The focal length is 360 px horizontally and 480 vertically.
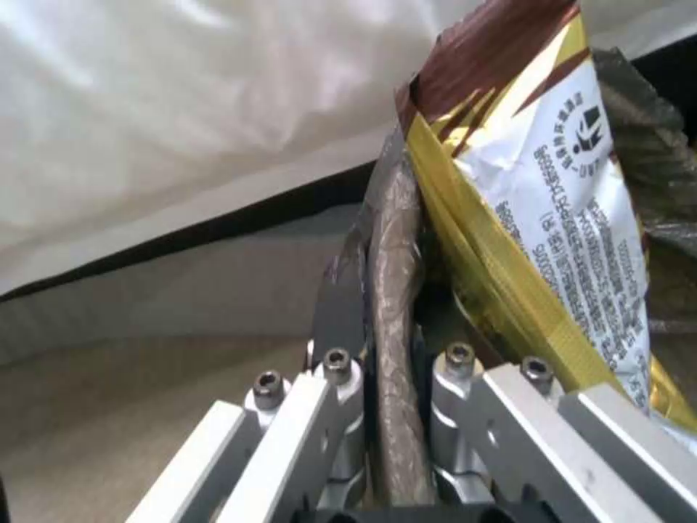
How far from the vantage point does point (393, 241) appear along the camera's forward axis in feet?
0.413

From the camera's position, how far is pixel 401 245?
125mm

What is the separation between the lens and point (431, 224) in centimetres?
13.1
